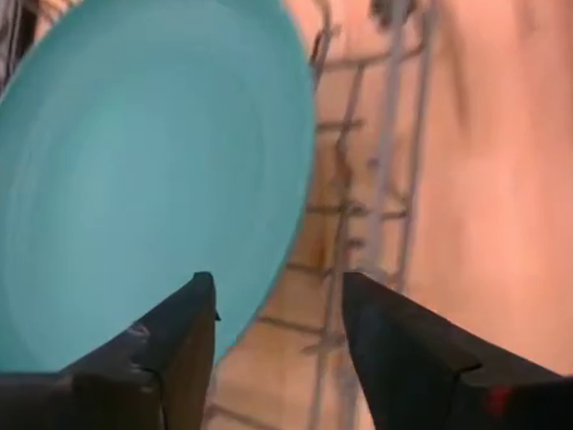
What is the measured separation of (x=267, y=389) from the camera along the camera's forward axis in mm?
260

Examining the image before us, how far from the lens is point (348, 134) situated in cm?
27.4

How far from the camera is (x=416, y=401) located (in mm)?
75

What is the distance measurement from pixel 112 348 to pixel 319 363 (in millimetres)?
206

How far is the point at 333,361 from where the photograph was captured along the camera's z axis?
0.815 ft

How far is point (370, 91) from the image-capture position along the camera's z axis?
273 millimetres

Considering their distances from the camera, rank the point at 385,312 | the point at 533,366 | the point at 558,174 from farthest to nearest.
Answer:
the point at 558,174
the point at 385,312
the point at 533,366

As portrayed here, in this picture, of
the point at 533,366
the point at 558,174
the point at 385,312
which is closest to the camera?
the point at 533,366

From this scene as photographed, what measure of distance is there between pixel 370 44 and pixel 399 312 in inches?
9.45

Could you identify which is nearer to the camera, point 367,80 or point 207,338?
point 207,338

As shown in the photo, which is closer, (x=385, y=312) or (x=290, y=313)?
(x=385, y=312)

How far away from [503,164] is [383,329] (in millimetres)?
185

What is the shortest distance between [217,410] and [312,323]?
8.8cm

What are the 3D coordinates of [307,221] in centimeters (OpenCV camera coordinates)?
(1.3, 0.4, 27.3)

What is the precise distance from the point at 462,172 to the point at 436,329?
188 millimetres

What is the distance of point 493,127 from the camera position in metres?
0.24

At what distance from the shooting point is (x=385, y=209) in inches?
10.01

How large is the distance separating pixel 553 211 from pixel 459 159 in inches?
2.11

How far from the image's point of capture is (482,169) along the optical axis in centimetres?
23.9

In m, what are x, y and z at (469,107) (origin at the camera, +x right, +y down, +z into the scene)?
(0.106, -0.062, 0.248)

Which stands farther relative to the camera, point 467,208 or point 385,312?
point 467,208

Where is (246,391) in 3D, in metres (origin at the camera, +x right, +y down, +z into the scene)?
(-0.027, 0.116, 0.265)

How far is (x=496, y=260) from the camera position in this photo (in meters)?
0.23
